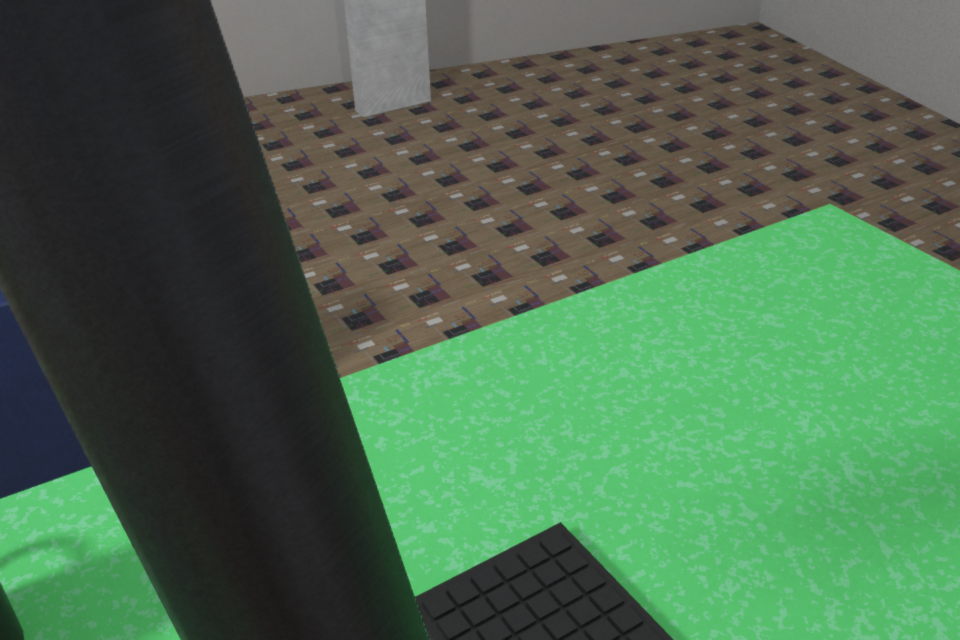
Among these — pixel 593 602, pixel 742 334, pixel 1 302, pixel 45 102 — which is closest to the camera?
pixel 45 102

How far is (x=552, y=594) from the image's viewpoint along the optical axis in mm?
628

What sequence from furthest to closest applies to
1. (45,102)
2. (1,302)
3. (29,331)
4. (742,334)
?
(1,302), (742,334), (29,331), (45,102)

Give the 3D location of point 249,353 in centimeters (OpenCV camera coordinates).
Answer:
(-4.6, 0.7, 18.7)

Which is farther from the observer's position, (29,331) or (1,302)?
(1,302)

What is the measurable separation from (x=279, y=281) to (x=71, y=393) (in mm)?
46

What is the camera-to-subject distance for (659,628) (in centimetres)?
60.5

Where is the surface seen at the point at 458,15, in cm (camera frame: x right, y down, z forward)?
(-7.9, -112.6, 349.4)

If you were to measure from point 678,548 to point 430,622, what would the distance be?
0.619ft

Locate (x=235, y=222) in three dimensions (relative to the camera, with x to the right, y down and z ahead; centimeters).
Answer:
(-4.7, -1.9, 18.0)

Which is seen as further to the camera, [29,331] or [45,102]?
[29,331]

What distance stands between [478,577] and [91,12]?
0.538 metres

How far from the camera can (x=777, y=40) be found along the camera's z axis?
3.749 metres

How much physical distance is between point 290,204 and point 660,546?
2184 mm

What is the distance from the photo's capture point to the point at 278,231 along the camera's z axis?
0.194 metres

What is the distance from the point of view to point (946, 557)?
2.180 feet

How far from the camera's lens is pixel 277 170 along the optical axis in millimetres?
2883

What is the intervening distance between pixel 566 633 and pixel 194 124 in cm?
50.1

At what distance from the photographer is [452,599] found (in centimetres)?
62.8

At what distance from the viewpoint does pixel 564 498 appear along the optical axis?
0.720 metres

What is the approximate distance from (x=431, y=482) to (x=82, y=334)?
1.893ft

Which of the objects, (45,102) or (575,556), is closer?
(45,102)

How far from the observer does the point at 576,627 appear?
1.980 ft
